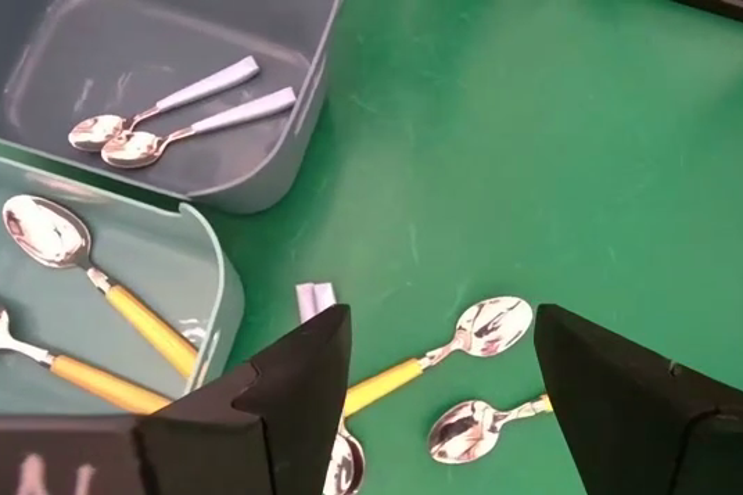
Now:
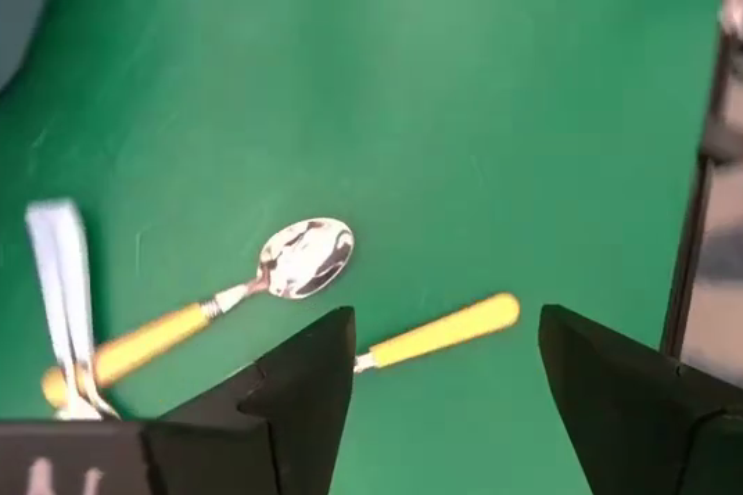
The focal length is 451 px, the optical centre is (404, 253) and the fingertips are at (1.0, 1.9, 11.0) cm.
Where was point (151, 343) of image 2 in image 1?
[381, 387]
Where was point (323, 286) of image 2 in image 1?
[505, 348]
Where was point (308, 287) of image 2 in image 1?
[492, 349]
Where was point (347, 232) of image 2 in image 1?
[526, 309]
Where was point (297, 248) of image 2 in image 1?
[484, 319]
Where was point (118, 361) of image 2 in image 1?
[359, 400]
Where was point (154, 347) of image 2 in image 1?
[383, 390]
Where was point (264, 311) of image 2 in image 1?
[459, 365]
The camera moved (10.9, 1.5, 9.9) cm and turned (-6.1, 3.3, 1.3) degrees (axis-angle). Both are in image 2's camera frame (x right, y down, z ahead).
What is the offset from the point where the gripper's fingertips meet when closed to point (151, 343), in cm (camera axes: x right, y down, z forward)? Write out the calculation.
In image 1: (381, 387)
Lens distortion: small
Corrected for the turn = (381, 387) rotated by (6.1, -3.3, -1.3) degrees = (358, 337)
Parallax in x = 358 − 151 = 207 px
Pixels from centre = 358 − 404 = -46 px
Depth = (focal length × move right − pixels from centre × move ahead) ÷ parallax = (451 × 10.9 − (-46) × 9.9) ÷ 207 = (4915.9 − (-455.4)) ÷ 207 = 5371.3 ÷ 207 = 25.9 cm
Right of the camera = (x − centre x) × depth ÷ focal length = (151 − 404) × 25.9 ÷ 451 = -14.5 cm
Down from the camera = (y − centre y) × depth ÷ focal length = (343 − 253) × 25.9 ÷ 451 = 5.2 cm
Offset = (right, down, depth) − fingertips = (-14.5, 5.2, 25.9) − (1.0, 1.9, 11.0) = (-15.5, 3.3, 14.9) cm
If I closed now, would that point be between the fingertips? no
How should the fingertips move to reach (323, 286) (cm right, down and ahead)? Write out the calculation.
In image 1: (505, 348)
Lens distortion: small
Corrected for the turn = (505, 348) rotated by (6.1, -3.3, -1.3) degrees = (478, 296)
Parallax in x = 478 − 323 = 155 px
Pixels from centre = 478 − 404 = 74 px
Depth = (focal length × move right − pixels from centre × move ahead) ÷ parallax = (451 × 10.9 − 74 × 9.9) ÷ 155 = (4915.9 − 732.6) ÷ 155 = 4183.3 ÷ 155 = 27.0 cm
Right of the camera = (x − centre x) × depth ÷ focal length = (323 − 404) × 27.0 ÷ 451 = -4.8 cm
Down from the camera = (y − centre y) × depth ÷ focal length = (286 − 253) × 27.0 ÷ 451 = 2.0 cm
Offset = (right, down, depth) − fingertips = (-4.8, 2.0, 27.0) − (1.0, 1.9, 11.0) = (-5.8, 0.1, 16.0) cm
If I closed now, would that point be between the fingertips? no
